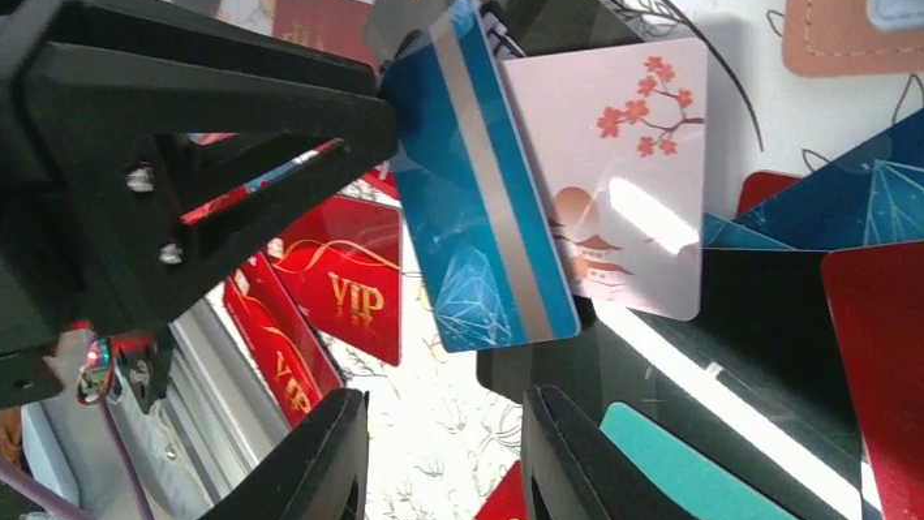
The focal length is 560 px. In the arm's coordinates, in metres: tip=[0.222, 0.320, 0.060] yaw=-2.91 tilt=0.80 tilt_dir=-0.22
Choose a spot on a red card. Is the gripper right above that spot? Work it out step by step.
Red card: at (907, 291)
Where the gripper would land: (595, 343)
Offset right in the image ≈ 0.055 m
Offset up in the image ≈ 0.022 m
Image right, in the arm's axes = (cos(yaw), sin(yaw)) = (cos(-2.91), sin(-2.91)) = (-0.973, -0.230)
Image up, in the arm's axes = (-sin(yaw), cos(yaw)) = (0.230, -0.973)
Move = offset right × image right + offset up × image up = 0.055 × (-0.973, -0.230) + 0.022 × (0.230, -0.973) = (-0.048, -0.034) m
Target = tip + move = (0.222, 0.320) + (-0.048, -0.034) = (0.174, 0.286) m
Distance to move = √((-0.048)² + (-0.034)²) = 0.059 m
Lined up (within 0.02 m)? 0.059 ≥ 0.02, so no
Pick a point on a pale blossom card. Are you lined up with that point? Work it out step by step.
Pale blossom card: at (609, 104)
Where the gripper would land: (595, 343)
Offset right in the image ≈ 0.002 m
Offset up in the image ≈ 0.054 m
Image right, in the arm's axes = (cos(yaw), sin(yaw)) = (cos(-2.91), sin(-2.91)) = (-0.973, -0.230)
Image up, in the arm's axes = (-sin(yaw), cos(yaw)) = (0.230, -0.973)
Move = offset right × image right + offset up × image up = 0.002 × (-0.973, -0.230) + 0.054 × (0.230, -0.973) = (0.010, -0.053) m
Target = tip + move = (0.222, 0.320) + (0.010, -0.053) = (0.232, 0.267) m
Distance to move = √(0.010² + (-0.053)²) = 0.054 m
Lined up (within 0.02 m)? 0.054 ≥ 0.02, so no
